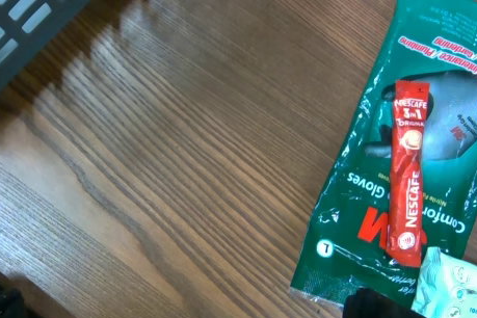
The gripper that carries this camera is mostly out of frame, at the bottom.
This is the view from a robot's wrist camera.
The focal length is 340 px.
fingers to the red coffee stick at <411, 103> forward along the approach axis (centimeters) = 21.4
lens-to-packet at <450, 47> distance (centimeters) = 28.6
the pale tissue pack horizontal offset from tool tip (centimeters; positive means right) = 22.1
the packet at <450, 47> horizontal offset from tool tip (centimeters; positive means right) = 22.3
